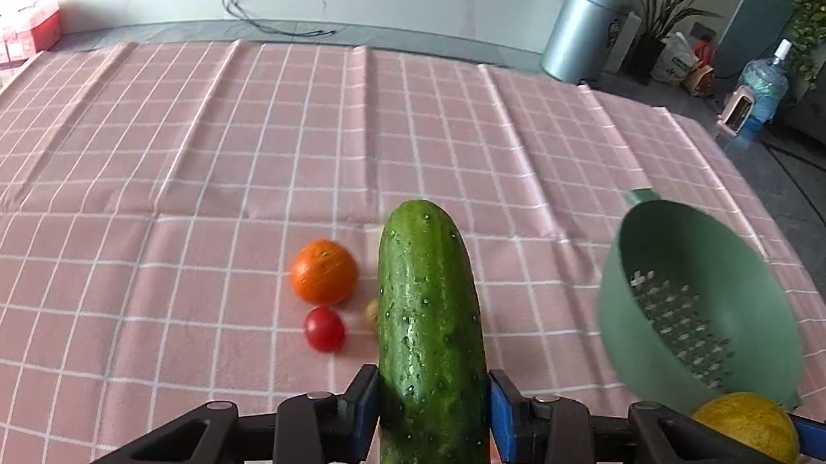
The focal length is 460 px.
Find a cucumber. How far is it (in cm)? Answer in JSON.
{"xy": [431, 350], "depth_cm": 13.5}
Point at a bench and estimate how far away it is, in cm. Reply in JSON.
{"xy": [128, 228], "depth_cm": 30.8}
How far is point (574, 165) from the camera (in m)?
0.505
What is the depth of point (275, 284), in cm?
31.4
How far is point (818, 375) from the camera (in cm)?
38.7
